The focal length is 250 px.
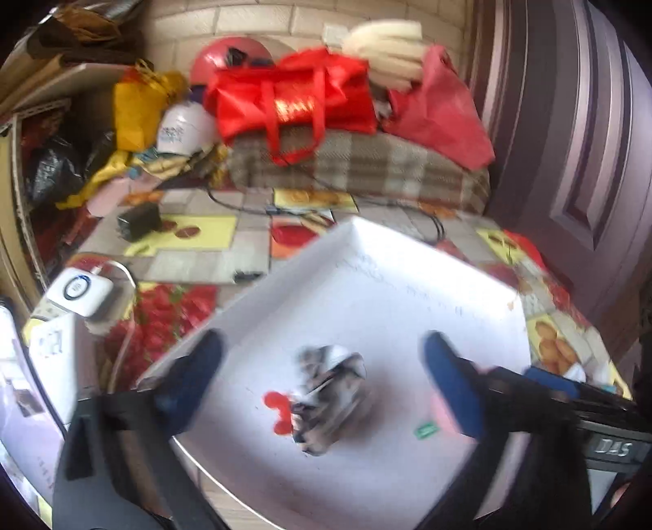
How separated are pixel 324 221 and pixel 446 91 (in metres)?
0.493

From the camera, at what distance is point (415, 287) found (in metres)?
0.284

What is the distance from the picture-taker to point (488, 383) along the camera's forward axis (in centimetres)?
6.7

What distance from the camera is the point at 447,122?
493 mm

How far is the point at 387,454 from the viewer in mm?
131

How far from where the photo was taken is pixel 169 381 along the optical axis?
0.220 ft

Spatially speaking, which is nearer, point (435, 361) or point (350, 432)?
point (435, 361)

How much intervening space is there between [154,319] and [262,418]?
14.0 cm

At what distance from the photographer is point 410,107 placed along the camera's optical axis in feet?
1.701

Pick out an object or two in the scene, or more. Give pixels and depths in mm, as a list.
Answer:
- folded plaid blanket [366,163]: 569 mm
- fruit-patterned tablecloth [195,232]: 325 mm
- shiny red tote bag [293,102]: 453 mm
- shallow white cardboard tray [366,261]: 312 mm

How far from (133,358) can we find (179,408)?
149 millimetres

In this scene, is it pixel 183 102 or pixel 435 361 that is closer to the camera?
pixel 435 361

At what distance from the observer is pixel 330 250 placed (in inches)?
11.38

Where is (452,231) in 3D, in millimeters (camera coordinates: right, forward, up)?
(259, 446, 69)

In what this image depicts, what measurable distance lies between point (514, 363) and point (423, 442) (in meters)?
0.128

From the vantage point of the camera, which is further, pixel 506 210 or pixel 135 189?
pixel 506 210

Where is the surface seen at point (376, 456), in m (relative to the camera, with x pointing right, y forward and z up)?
(0.037, 0.129, -0.127)

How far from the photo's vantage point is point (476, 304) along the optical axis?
0.879 feet
